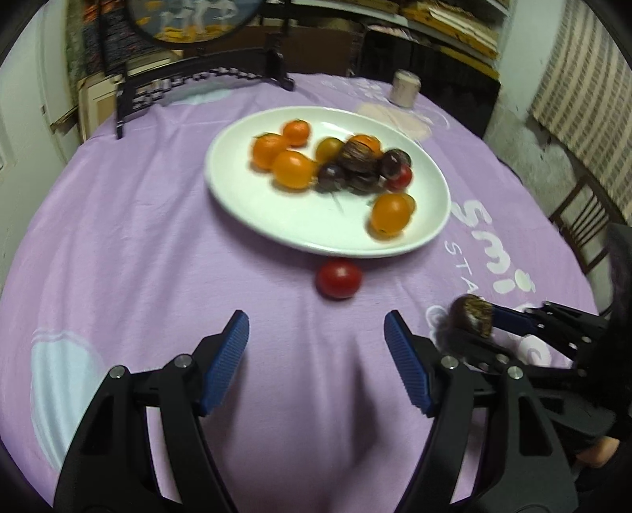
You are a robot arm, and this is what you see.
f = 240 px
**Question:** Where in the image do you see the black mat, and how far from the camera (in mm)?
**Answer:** The camera can't see the black mat from here.

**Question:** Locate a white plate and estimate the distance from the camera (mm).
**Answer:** [431, 236], 183 mm

